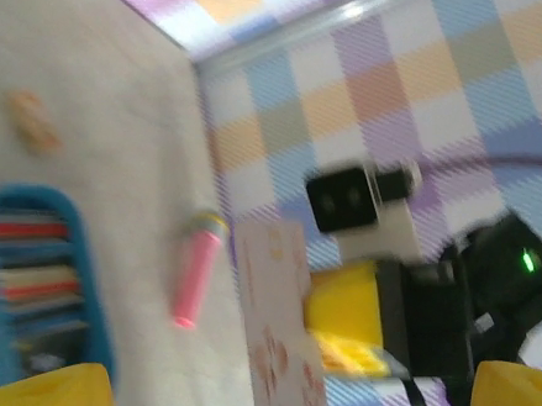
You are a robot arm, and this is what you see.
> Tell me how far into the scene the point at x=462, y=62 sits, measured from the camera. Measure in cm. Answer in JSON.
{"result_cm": 78.5}
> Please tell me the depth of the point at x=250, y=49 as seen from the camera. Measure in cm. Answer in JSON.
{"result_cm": 91.0}
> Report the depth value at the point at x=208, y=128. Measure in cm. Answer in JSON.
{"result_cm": 94.5}
